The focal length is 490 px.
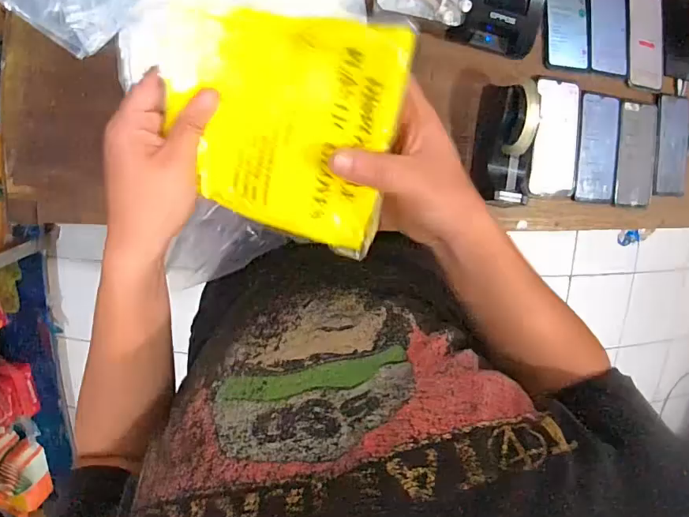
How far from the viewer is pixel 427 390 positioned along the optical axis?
0.882 ft

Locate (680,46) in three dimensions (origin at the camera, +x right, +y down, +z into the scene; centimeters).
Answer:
(58.1, -32.9, 62.0)

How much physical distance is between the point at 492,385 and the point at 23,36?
28.88 inches

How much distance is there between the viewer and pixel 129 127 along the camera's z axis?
11.18 inches

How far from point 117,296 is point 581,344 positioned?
0.374 meters

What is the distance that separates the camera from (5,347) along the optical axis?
1354mm

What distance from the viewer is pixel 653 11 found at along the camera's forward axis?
602mm

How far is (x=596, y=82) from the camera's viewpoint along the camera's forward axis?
2.060 feet

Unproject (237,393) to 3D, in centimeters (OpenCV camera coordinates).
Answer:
(-6.6, 8.7, 29.7)

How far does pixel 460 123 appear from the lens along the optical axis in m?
0.628

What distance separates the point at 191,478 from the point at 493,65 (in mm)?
625

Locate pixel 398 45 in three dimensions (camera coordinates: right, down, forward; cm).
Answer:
(3.4, -12.8, 27.3)

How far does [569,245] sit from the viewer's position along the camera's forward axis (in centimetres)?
153.3

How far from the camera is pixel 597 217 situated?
688mm

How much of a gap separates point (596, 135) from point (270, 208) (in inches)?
22.02

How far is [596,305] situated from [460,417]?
1694 mm

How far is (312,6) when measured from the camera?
560 millimetres
